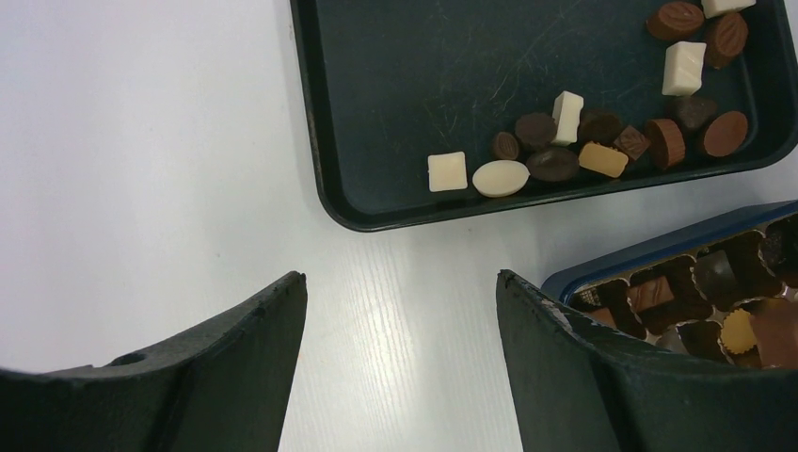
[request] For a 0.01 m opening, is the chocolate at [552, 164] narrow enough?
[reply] No
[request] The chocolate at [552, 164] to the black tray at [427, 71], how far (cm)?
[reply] 12.2 cm
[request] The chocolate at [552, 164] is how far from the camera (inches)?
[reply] 11.4 in
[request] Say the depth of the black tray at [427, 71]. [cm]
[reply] 32.1 cm
